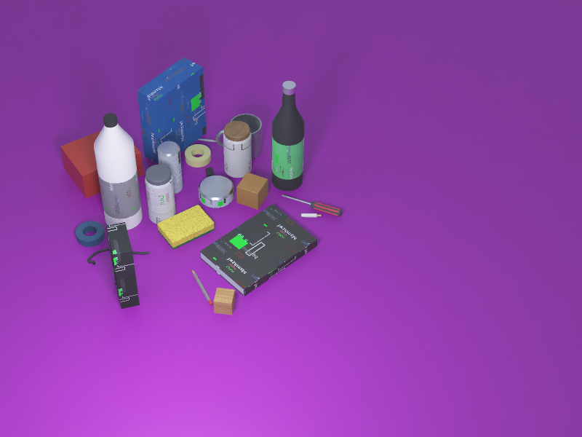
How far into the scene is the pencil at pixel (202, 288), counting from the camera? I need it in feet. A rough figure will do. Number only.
8

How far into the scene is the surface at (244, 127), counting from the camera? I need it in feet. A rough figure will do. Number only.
8

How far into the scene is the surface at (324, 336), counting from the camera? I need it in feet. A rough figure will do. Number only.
8

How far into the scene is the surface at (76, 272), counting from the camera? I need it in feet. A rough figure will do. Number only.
8

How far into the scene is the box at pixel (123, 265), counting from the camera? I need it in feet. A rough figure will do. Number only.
7

